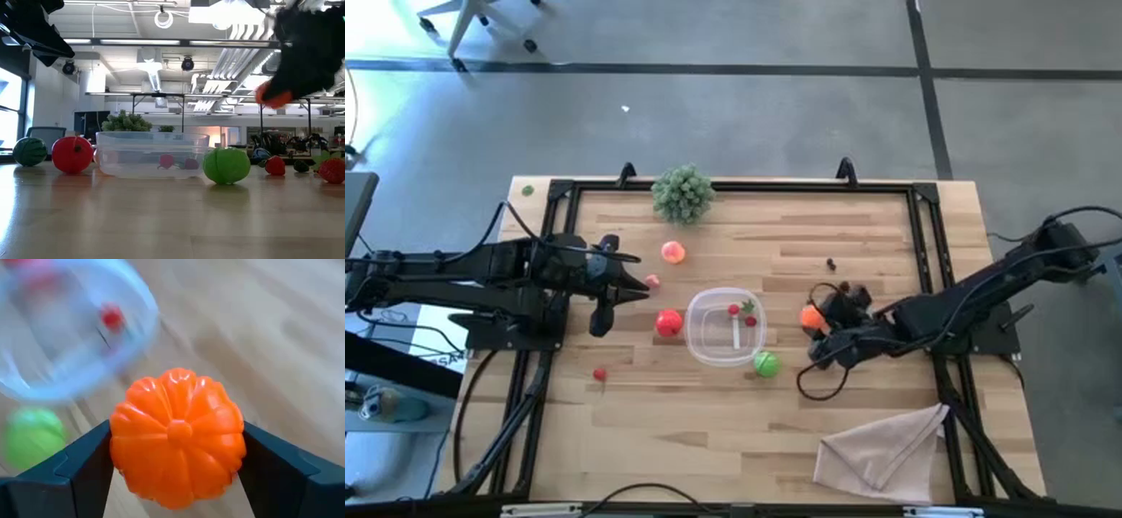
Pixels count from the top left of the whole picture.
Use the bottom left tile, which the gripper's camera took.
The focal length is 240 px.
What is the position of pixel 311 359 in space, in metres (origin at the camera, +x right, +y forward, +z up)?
(0.150, 0.273, 0.032)

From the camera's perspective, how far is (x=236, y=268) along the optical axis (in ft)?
1.113

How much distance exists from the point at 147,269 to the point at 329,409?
0.276m

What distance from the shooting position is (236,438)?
0.086 meters

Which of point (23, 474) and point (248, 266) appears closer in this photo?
point (23, 474)

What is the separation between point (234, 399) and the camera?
240 mm

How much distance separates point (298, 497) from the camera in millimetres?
64

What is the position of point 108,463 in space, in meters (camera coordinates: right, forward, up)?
(-0.024, 0.086, -0.027)

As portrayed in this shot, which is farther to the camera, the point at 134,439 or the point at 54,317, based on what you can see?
the point at 54,317

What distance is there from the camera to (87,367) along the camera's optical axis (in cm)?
25.0

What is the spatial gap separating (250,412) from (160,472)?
0.171 metres

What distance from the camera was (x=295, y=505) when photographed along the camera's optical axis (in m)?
0.066

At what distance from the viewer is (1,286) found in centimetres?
30.9

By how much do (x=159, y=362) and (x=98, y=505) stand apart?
0.623ft

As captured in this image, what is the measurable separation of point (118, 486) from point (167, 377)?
0.143m

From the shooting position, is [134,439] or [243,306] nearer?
[134,439]

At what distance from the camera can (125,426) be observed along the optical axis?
86mm
